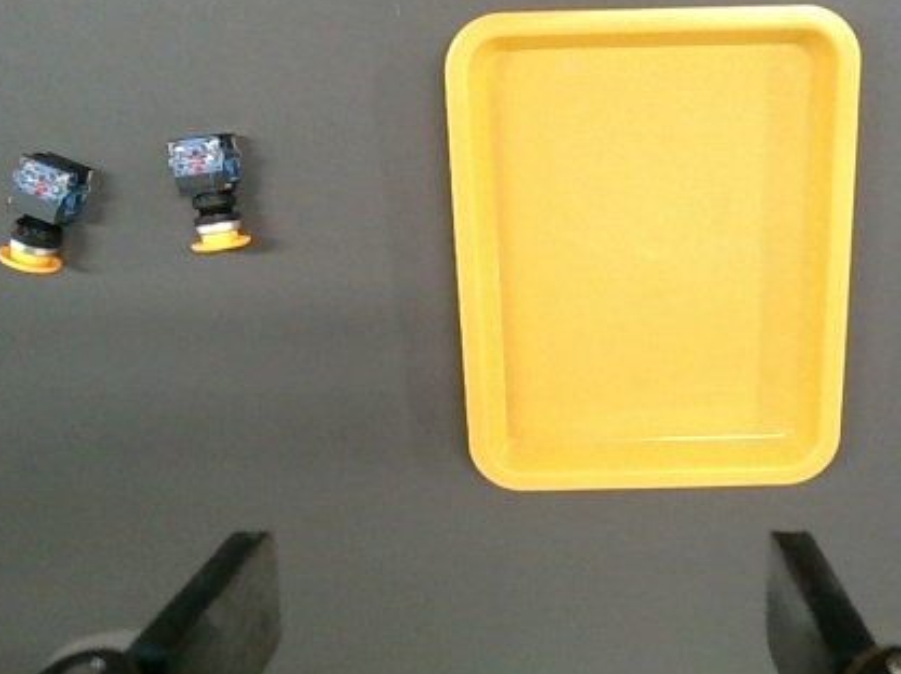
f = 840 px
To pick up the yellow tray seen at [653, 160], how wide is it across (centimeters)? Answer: The yellow tray seen at [653, 160] measures 26.4 cm across.
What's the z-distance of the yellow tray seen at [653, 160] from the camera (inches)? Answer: Measured from the camera, the yellow tray seen at [653, 160] is 22.6 in away.
